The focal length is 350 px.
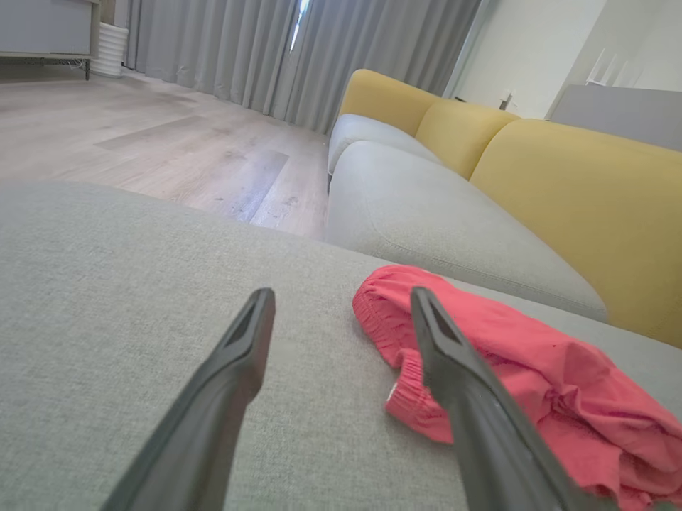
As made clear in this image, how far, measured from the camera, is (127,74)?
9.615ft

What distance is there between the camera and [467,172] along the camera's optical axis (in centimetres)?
170.2

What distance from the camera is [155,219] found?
345 mm

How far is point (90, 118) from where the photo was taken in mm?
1674

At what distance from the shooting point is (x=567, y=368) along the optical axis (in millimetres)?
215

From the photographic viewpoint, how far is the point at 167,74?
326.2 cm

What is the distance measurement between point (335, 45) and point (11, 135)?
273.1 centimetres

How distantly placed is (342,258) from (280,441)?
24.2 centimetres

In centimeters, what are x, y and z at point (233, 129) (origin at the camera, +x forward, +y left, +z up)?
(245.7, 75.3, 88.2)

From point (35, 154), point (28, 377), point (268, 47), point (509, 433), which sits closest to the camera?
point (509, 433)

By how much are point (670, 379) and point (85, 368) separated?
22.29 inches

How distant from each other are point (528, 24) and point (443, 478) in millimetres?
2763

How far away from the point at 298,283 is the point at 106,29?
3126 millimetres

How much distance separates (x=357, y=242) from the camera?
2.205ft

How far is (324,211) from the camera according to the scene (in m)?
1.631

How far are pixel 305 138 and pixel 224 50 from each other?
1183 millimetres

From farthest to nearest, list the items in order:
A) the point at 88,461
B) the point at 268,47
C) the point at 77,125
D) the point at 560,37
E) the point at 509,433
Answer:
the point at 268,47 → the point at 560,37 → the point at 77,125 → the point at 88,461 → the point at 509,433

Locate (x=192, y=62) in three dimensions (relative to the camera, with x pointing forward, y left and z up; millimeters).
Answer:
(3238, 1370, 1794)

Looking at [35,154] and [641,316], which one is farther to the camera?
[35,154]

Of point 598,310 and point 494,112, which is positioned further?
point 494,112

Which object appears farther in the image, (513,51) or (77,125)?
(513,51)

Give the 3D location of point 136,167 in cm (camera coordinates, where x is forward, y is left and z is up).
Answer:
(135.3, 80.0, 34.3)

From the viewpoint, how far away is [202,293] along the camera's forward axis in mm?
256
